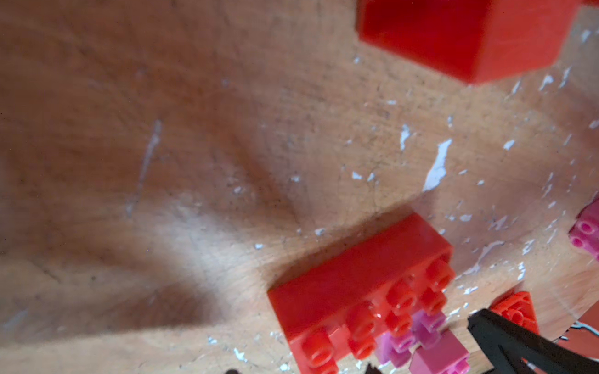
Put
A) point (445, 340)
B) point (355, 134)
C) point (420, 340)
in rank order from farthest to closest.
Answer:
point (445, 340) → point (420, 340) → point (355, 134)

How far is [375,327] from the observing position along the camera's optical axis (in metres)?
0.11

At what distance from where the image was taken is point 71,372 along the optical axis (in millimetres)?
82

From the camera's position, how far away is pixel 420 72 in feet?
0.27

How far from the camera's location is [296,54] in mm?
66

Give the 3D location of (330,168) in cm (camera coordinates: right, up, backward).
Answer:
(0.9, 0.5, -8.6)

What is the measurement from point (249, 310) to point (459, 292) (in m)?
0.14

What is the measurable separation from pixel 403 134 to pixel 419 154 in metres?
0.01

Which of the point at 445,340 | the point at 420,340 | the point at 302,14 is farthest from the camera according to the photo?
the point at 445,340

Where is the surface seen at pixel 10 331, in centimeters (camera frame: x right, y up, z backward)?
(-6.6, -3.1, -6.8)

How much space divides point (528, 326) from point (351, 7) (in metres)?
0.28

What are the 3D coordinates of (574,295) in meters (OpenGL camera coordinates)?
(0.338, -0.126, -0.372)

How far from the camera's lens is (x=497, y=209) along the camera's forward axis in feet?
0.48

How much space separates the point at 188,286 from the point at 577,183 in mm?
212

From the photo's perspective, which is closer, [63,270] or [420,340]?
[63,270]

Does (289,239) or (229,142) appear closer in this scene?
(229,142)

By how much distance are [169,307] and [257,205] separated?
0.124ft

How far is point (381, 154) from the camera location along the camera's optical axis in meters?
0.09

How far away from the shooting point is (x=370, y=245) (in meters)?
0.11

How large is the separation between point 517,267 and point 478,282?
0.04 metres

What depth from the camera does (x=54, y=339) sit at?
74 mm

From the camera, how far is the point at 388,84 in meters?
0.08
